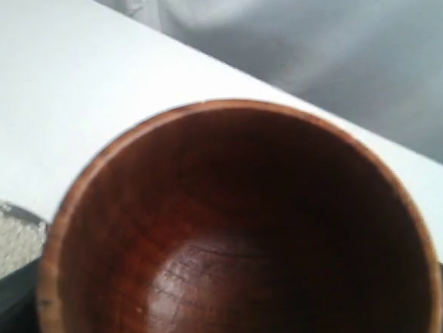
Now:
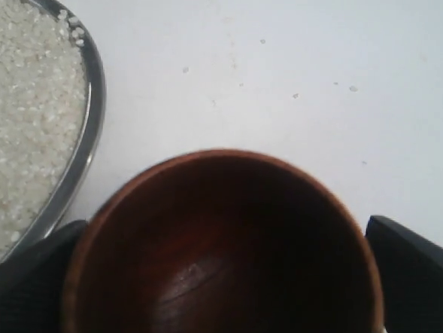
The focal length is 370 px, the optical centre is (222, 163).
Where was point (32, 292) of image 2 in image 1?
on the gripper
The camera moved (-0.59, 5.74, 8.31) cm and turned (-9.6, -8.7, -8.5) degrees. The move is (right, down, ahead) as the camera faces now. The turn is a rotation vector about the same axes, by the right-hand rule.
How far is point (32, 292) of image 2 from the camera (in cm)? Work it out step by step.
In image 1: it moves with the camera, so can't triangulate
Estimated depth: about 7.5 cm
